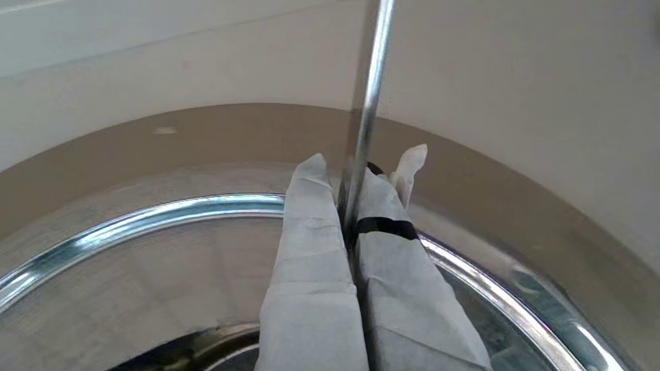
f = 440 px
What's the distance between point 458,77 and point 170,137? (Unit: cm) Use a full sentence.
Taking depth into account, point 458,77 and point 170,137 are 11.9cm apart.

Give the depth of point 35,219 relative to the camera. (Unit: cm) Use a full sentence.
The distance between the lens and point 35,219 is 14.4cm.

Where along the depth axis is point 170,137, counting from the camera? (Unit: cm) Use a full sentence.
Point 170,137 lies at roughly 16.4cm from the camera.

